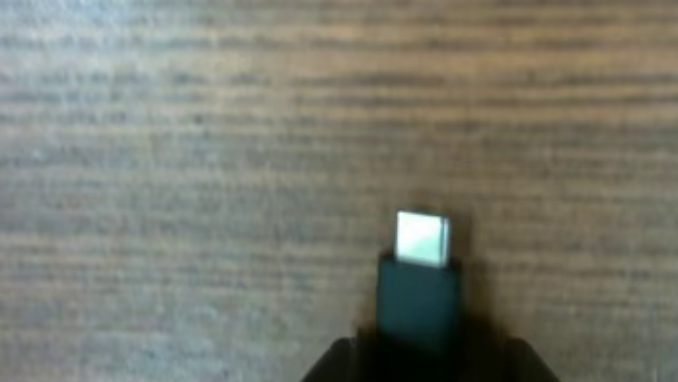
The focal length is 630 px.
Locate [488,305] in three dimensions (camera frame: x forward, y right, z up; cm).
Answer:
(9.6, 2.3, -1.7)

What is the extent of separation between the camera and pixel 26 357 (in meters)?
0.115

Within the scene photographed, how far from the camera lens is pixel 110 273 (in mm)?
108

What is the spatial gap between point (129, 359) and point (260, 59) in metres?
0.054

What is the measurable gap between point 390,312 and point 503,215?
0.022m

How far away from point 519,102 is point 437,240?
0.023 m

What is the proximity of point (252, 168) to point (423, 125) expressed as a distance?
0.027m

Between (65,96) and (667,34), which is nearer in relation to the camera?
(667,34)

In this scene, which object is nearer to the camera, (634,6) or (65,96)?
(634,6)

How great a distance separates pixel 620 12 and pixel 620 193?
0.085ft

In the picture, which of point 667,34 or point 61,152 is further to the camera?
point 61,152

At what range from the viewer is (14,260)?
0.363 ft

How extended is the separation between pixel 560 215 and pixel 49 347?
0.280ft

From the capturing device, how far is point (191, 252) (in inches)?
4.08

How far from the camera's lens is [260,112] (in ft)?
0.313

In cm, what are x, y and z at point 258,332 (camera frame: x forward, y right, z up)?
(10.5, -1.2, -2.2)

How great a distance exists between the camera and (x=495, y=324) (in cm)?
9.6

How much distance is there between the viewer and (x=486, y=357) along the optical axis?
0.322ft

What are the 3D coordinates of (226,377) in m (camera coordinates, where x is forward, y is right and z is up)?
(0.109, -0.017, -0.030)

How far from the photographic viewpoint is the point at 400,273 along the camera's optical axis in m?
0.094

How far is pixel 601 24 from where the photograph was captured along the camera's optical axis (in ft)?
0.268
